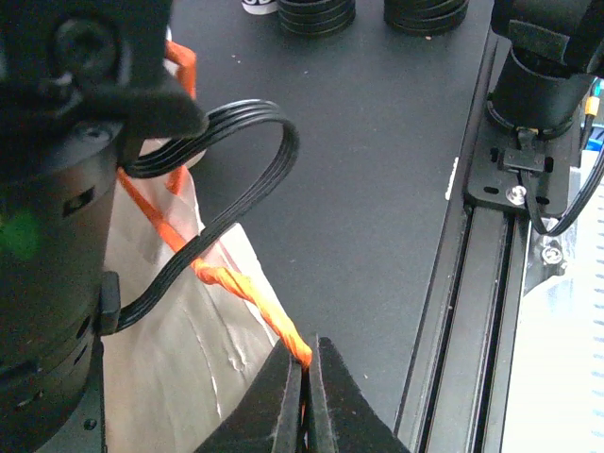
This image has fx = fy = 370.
[request] Can you tell me whether the point at <220, 167> or the point at <408, 322> is closer to the camera?
[reply] the point at <408, 322>
[request] Range to the point at <588, 124>? Give it in mm.
[reply] approximately 306 mm
[request] Which one's nearer, the point at <366, 39> or the point at <478, 239>?
[reply] the point at <478, 239>
[request] is the camera less than 100 mm away from the point at <542, 187>
(Y/N)
[reply] N
[request] How far into the scene is the point at <456, 313>, counting from the camera? Give it in mm.
[reply] approximately 248 mm
[request] what's the real distance the point at <220, 167> to the point at <366, 39>
Give it in mm.
[reply] approximately 217 mm
